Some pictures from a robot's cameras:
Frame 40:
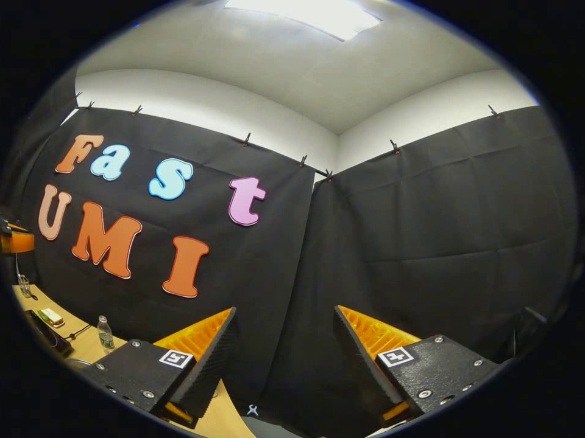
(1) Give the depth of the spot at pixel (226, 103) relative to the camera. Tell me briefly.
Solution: 191.5 cm.
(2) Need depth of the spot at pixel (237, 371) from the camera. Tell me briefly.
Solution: Roughly 69.9 cm from the viewpoint.
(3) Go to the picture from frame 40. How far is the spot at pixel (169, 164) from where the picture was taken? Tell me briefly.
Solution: The spot at pixel (169, 164) sits about 78.5 cm away.
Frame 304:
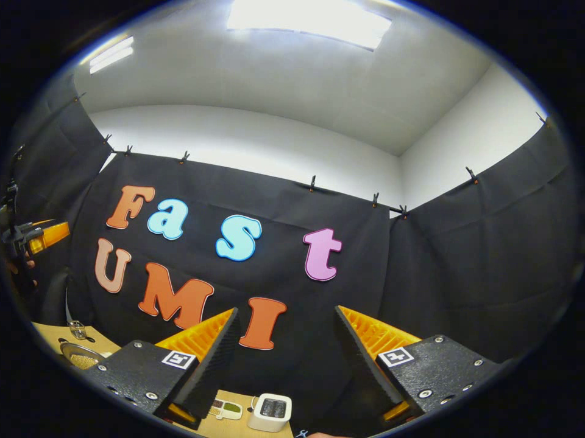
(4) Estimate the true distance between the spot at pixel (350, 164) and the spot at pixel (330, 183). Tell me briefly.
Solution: ~44.2 cm
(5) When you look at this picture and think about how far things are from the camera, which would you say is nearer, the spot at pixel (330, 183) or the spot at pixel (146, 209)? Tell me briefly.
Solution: The spot at pixel (146, 209), it seems.
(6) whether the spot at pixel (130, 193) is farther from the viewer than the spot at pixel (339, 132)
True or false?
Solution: false
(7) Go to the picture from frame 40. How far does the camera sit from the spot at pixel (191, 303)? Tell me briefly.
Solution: The camera is 74.8 cm from the spot at pixel (191, 303).
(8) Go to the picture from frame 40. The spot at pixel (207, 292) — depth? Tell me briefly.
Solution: About 78.3 cm.
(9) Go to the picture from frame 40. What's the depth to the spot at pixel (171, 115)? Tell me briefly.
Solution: 157.6 cm, roughly.
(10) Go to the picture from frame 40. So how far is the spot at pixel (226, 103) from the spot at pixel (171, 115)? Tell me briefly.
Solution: They're about 65.6 cm apart.
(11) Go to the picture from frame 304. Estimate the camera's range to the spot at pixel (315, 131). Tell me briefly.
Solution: The camera is 229.5 cm from the spot at pixel (315, 131).
